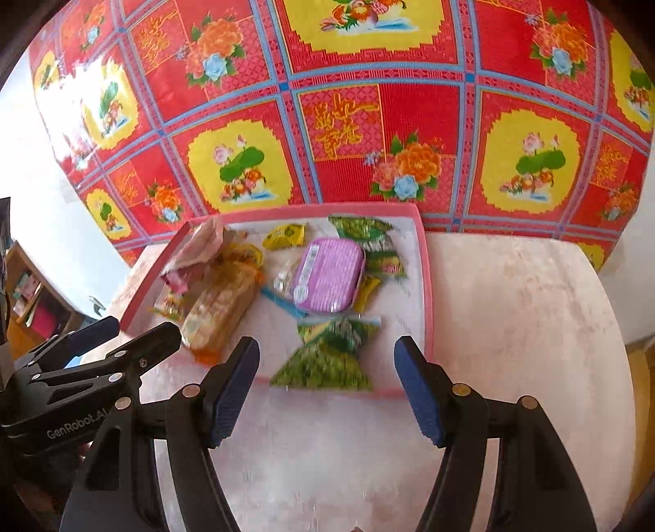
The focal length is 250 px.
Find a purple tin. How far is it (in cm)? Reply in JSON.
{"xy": [328, 274], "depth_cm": 17.8}
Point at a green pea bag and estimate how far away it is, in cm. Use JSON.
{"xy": [367, 231], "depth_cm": 20.9}
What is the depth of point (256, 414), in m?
0.152
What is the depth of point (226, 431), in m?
0.065
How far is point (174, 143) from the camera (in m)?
0.205
